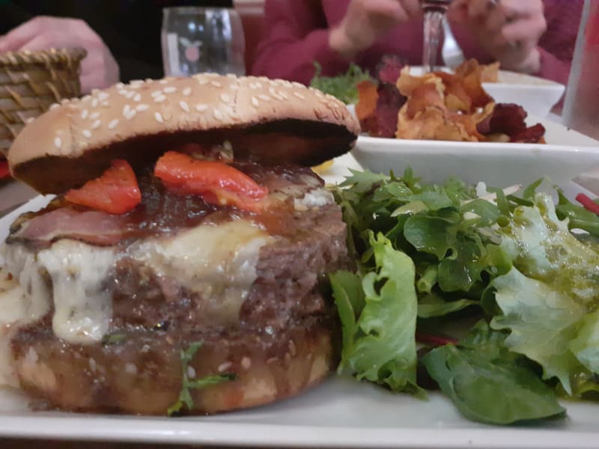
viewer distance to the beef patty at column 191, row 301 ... 22.3 cm.
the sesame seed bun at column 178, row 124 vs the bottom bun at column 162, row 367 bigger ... The sesame seed bun.
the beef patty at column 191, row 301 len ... 10.3 cm.
